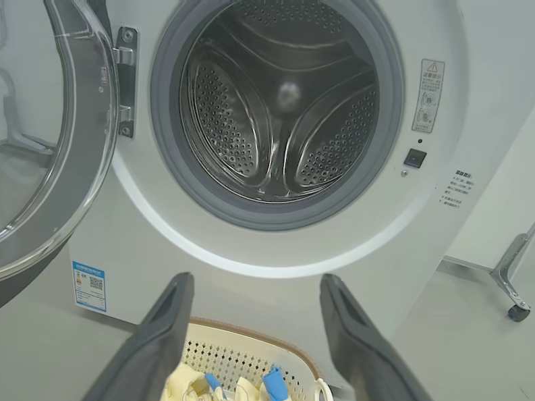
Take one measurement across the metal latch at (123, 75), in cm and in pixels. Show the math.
Physical span ~ 13.4 cm
Edge pixels: (121, 134), (125, 26)
Apparent span = sqrt((125 - 121)**2 + (134 - 26)**2) = 108 px
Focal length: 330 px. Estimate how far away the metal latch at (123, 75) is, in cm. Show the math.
Distance = focal length * physical span / apparent span = 330 * 13.4 / 108 = 40.9 cm
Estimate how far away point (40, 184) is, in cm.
34.2
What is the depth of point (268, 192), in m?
0.514
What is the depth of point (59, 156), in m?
0.351
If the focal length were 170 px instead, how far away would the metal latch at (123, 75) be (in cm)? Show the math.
Distance = focal length * physical span / apparent span = 170 * 13.4 / 108 = 21.1 cm
